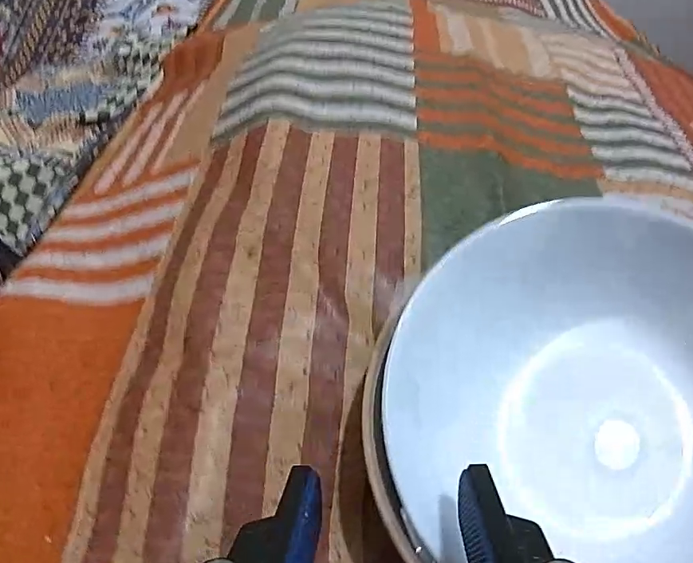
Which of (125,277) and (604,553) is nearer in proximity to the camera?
(604,553)

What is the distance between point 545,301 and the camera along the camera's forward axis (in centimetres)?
15.1

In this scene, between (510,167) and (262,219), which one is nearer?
(262,219)

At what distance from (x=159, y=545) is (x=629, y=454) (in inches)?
5.88

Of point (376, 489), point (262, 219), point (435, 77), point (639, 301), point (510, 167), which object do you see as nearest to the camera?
point (376, 489)

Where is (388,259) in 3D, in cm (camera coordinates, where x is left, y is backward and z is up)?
(-1.7, -20.1, 0.9)

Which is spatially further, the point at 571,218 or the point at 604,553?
the point at 571,218

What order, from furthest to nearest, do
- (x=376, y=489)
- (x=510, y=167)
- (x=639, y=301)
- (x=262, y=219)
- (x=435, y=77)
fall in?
(x=435, y=77) > (x=510, y=167) > (x=262, y=219) > (x=639, y=301) > (x=376, y=489)

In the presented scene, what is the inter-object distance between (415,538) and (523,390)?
6.5cm

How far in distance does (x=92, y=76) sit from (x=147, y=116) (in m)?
0.285

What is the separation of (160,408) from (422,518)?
0.092 meters

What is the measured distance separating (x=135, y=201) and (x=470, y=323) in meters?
0.200

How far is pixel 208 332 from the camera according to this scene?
16.6 centimetres

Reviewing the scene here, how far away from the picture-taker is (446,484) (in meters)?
0.120

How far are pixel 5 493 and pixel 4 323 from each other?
0.086m

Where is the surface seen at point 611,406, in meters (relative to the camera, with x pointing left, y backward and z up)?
(-0.087, -0.140, -0.039)

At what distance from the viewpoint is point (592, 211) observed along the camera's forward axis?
145mm

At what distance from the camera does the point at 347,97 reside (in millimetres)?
270

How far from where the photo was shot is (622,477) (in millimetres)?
129

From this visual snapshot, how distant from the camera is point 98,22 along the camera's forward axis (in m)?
0.586

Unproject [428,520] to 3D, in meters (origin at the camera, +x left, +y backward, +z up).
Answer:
(-0.019, -0.107, -0.057)

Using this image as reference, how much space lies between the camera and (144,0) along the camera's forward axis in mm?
590

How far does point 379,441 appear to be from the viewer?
4.67 inches
